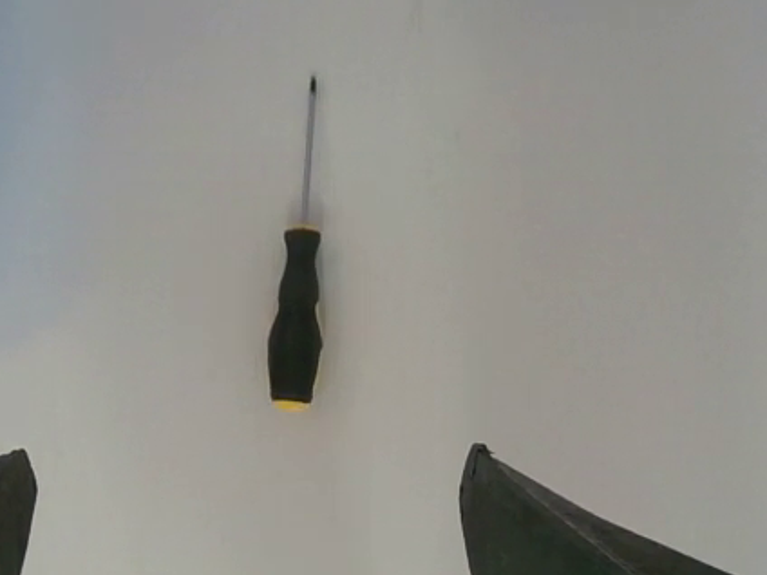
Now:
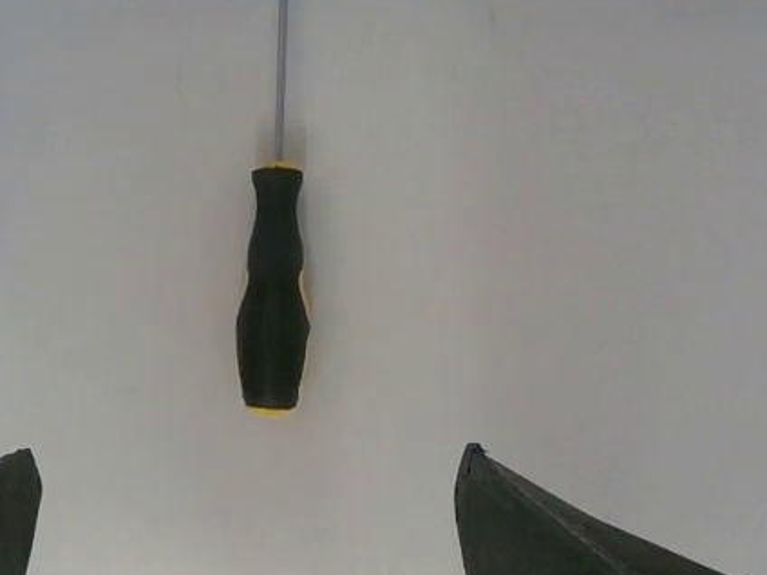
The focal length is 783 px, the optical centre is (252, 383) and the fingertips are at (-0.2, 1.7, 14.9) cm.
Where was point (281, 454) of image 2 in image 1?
[301, 448]
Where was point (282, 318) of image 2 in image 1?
[302, 332]
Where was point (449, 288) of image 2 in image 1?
[430, 321]
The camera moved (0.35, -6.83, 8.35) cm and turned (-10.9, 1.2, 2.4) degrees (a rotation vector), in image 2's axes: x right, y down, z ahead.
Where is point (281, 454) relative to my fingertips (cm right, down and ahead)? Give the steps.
Match in image 1: (301, 448)
Lens distortion: small
Without the rotation = (301, 448) rotated by (10.9, -1.2, -2.4) degrees = (284, 297)
Parallax in y = 297 - 454 = -157 px
Pixels from centre = 297 - 383 = -86 px
Depth = (focal length * move down - pixels from centre * move ahead) / parallax = (783 * (-6.83) - (-86) * 8.35) / (-157) = (-5347.89 - (-718.1)) / (-157) = -4629.79 / (-157) = 29.5 cm
Right of the camera = (x - centre x) * depth / focal length = (281 - 252) * 29.5 / 783 = 1.1 cm
Down from the camera = (y - centre y) * depth / focal length = (454 - 383) * 29.5 / 783 = 2.7 cm
Offset = (right, down, depth) - fingertips = (1.1, 2.7, 29.5) - (-0.2, 1.7, 14.9) = (1.3, 1.0, 14.6) cm
Would the fingertips close on that exact spot? no
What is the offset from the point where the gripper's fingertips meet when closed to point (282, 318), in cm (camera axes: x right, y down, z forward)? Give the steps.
Match in image 1: (302, 332)
Lens distortion: small
Without the rotation = (302, 332) rotated by (10.9, -1.2, -2.4) degrees = (281, 177)
Parallax in y = 177 - 318 = -141 px
Pixels from centre = 177 - 383 = -206 px
Depth = (focal length * move down - pixels from centre * move ahead) / parallax = (783 * (-6.83) - (-206) * 8.35) / (-141) = (-5347.89 - (-1720.1)) / (-141) = -3627.79 / (-141) = 25.7 cm
Right of the camera = (x - centre x) * depth / focal length = (282 - 252) * 25.7 / 783 = 1.0 cm
Down from the camera = (y - centre y) * depth / focal length = (318 - 383) * 25.7 / 783 = -2.1 cm
Offset = (right, down, depth) - fingertips = (1.0, -2.1, 25.7) - (-0.2, 1.7, 14.9) = (1.2, -3.8, 10.8) cm
Would the fingertips close on that exact spot? no
